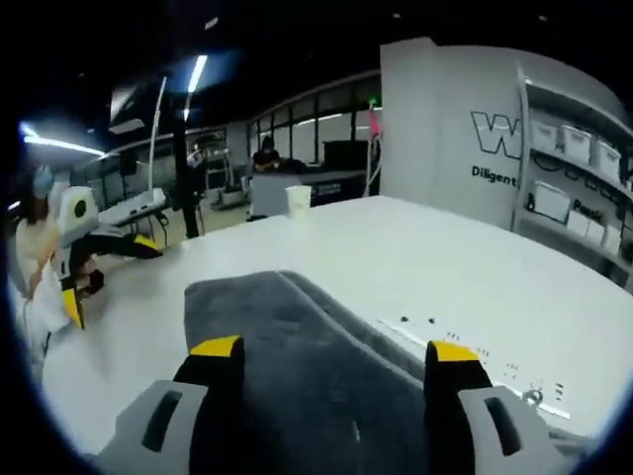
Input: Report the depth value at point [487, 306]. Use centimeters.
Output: 22.7 centimeters
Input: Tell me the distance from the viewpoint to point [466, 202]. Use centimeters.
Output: 191.1 centimeters
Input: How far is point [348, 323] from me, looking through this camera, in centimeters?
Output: 22.1 centimeters
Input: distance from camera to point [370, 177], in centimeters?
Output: 248.7 centimeters
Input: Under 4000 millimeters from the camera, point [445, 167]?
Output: yes
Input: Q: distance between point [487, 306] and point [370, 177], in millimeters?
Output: 2468 millimeters
